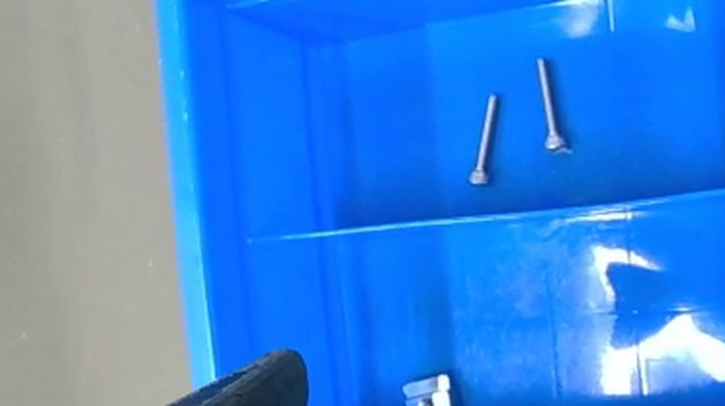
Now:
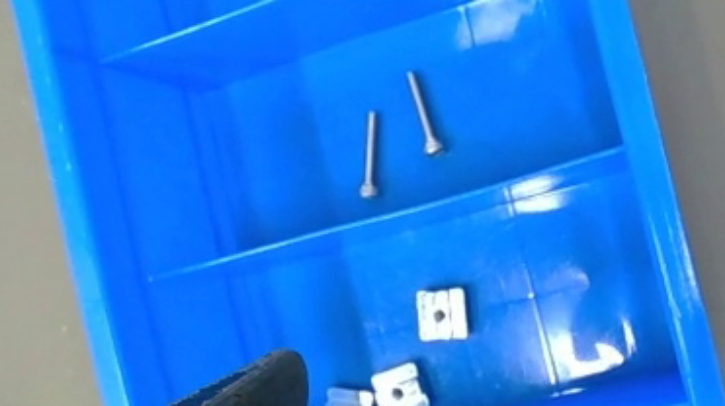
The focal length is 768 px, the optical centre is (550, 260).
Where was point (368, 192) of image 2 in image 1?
[478, 179]
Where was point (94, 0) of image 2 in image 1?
out of view
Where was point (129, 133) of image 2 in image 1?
[247, 86]
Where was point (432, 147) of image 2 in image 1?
[554, 143]
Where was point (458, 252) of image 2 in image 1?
[563, 255]
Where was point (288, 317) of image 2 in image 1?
[376, 292]
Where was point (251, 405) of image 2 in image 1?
on the gripper
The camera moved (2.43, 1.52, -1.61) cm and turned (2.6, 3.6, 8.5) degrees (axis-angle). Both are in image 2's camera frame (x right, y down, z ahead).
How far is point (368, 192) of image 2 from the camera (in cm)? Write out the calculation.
Same point in image 1: (478, 179)
Lens distortion: small
With the camera's turn undone = (478, 179) rotated by (-2.6, -3.6, -8.5) degrees = (421, 229)
Disparity in x = 421 - 368 = 53 px
Pixels from centre = 421 - 550 = -129 px
Depth = (focal length * move right - pixels from centre * move ahead) / disparity = (768 * 2.43 - (-129) * (-1.61)) / 53 = (1866.24 - 207.69) / 53 = 1658.55 / 53 = 31.3 cm
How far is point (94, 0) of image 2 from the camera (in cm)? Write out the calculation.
Same point in image 1: out of view, so can't triangulate
Depth ≈ 28.0 cm
